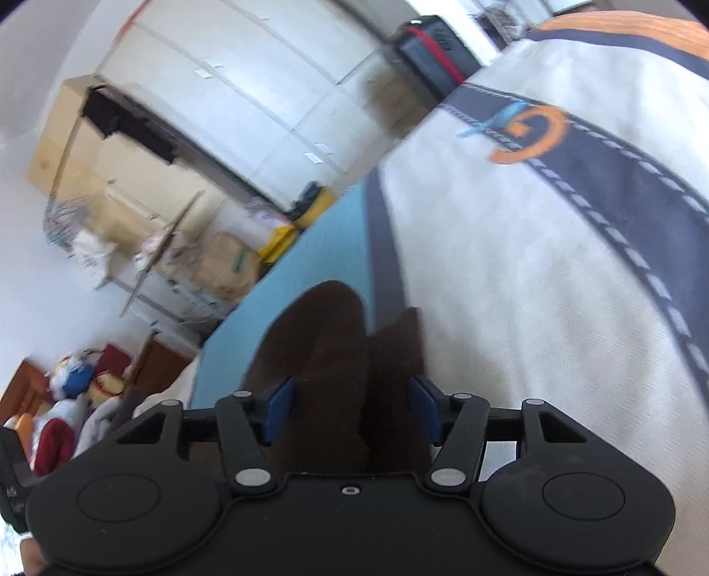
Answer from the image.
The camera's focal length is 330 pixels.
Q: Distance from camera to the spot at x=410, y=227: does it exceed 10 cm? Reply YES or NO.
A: YES
